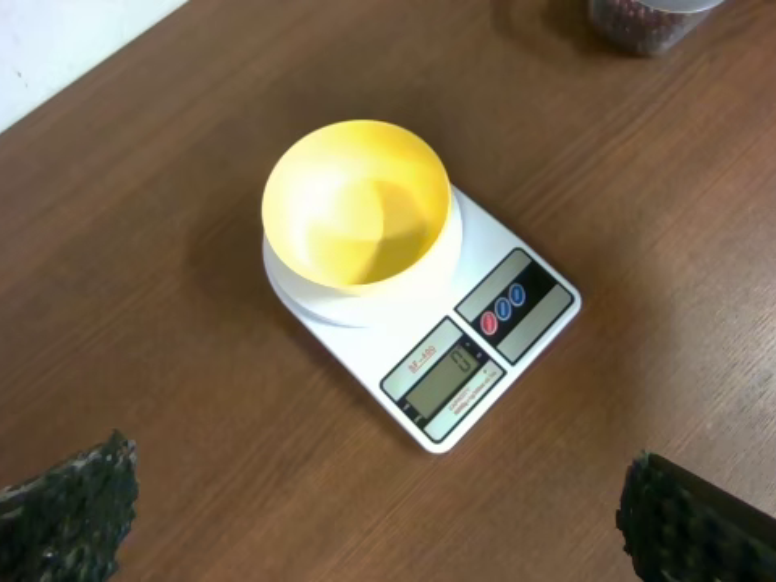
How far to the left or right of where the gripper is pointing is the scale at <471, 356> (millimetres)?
Should be 57 millimetres to the right.

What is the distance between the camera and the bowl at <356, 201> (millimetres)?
About 377 millimetres.

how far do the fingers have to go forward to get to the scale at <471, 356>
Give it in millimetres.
228 millimetres forward.

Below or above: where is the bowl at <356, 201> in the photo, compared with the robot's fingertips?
In the photo, the bowl at <356, 201> is above the robot's fingertips.

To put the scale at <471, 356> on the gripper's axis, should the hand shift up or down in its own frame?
Shift down.

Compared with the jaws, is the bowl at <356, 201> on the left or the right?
Left, I think.

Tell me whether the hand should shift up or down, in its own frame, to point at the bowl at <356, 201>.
Go down.

